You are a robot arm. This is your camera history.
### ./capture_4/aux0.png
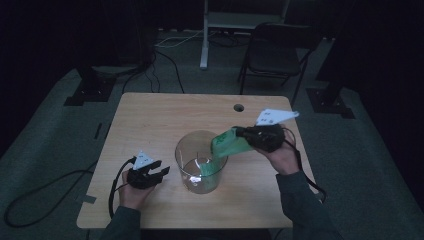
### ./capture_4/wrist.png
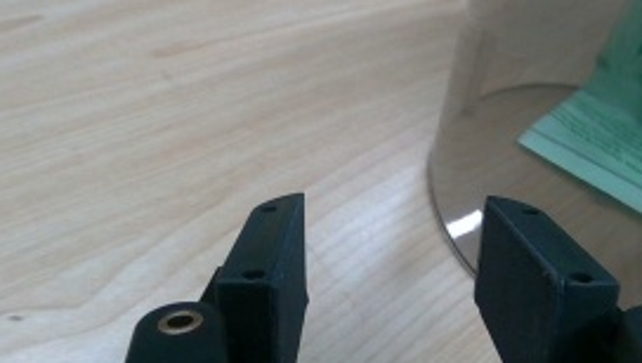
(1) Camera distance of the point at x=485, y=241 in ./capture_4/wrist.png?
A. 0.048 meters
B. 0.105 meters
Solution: B. 0.105 meters
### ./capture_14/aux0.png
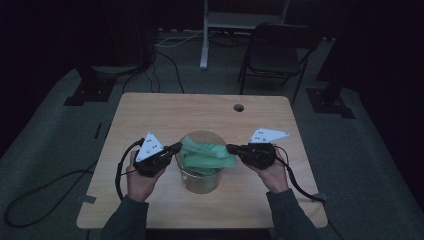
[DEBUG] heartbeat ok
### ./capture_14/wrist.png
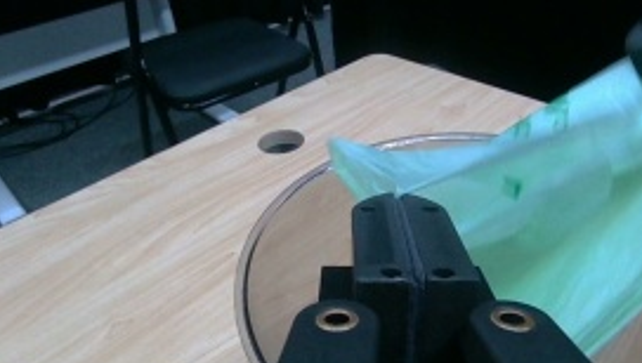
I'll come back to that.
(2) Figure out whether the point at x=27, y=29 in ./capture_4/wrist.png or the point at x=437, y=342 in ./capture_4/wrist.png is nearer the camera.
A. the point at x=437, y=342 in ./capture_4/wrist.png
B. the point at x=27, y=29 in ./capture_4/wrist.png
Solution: A. the point at x=437, y=342 in ./capture_4/wrist.png
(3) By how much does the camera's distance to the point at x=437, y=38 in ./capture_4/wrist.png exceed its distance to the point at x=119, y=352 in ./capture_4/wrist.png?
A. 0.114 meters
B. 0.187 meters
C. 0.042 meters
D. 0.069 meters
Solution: A. 0.114 meters
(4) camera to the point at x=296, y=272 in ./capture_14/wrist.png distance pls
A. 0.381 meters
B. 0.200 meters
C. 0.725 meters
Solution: B. 0.200 meters
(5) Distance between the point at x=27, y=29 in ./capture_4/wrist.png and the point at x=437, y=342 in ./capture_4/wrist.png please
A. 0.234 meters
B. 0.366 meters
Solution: A. 0.234 meters
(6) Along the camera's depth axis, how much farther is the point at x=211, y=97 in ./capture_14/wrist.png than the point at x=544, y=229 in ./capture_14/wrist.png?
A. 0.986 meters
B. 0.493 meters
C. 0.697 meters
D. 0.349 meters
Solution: A. 0.986 meters
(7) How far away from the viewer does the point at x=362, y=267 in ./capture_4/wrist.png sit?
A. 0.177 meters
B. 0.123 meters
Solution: A. 0.177 meters
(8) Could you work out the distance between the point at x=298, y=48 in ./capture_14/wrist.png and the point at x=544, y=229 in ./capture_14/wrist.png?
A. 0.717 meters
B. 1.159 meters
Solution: B. 1.159 meters
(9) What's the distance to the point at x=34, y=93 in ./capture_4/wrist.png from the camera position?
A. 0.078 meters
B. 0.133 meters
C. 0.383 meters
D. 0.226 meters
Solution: D. 0.226 meters
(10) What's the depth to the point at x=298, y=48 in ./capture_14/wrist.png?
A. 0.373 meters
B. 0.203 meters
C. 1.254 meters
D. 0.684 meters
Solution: C. 1.254 meters
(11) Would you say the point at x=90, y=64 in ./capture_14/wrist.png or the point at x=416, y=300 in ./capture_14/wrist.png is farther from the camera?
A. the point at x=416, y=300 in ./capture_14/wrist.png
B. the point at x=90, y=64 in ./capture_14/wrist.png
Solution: B. the point at x=90, y=64 in ./capture_14/wrist.png
